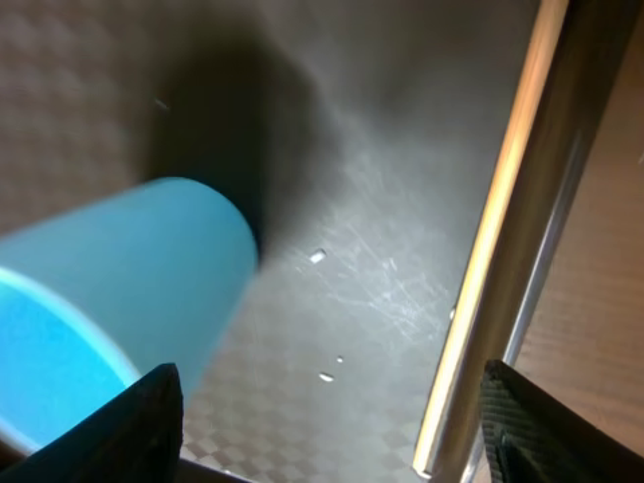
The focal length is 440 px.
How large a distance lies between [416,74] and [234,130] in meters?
0.066

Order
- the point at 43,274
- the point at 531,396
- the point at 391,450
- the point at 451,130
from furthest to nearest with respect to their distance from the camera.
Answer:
the point at 391,450 → the point at 451,130 → the point at 43,274 → the point at 531,396

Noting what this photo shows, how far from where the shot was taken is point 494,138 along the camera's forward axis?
0.427 feet

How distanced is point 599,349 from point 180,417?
143 mm

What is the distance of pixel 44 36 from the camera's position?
16.1 centimetres

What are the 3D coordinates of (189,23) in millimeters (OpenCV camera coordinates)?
(-43, -71, 143)

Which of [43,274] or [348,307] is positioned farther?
[348,307]

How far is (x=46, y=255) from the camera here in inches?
4.25

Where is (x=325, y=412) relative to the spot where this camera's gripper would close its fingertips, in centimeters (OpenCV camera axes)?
(-0.1, 4.8, 11.4)

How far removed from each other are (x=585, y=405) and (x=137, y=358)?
16.2 centimetres

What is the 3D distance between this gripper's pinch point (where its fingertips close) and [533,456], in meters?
0.040

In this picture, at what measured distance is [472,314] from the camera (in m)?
0.161

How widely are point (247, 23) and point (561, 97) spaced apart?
97mm

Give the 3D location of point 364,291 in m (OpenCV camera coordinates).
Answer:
(0.017, 0.020, 0.170)

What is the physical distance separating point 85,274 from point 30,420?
66mm

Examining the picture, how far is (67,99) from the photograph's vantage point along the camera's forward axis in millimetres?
171

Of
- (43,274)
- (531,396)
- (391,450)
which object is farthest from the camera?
(391,450)

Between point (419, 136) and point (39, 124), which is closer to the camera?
point (419, 136)

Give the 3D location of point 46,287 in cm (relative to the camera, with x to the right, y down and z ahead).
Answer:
(-6.2, 1.0, 9.9)

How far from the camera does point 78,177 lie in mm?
188

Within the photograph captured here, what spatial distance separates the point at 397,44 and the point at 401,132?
0.084 feet

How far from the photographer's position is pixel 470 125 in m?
0.131

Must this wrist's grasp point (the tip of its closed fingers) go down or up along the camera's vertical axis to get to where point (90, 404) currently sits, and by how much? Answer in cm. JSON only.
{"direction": "down", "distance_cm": 2.0}

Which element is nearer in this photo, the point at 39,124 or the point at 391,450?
the point at 39,124

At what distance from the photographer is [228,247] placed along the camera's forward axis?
15.7 centimetres

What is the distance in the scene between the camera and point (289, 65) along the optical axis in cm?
13.9

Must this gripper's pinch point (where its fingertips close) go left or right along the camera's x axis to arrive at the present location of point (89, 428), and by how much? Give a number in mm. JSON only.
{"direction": "left", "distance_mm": 38}
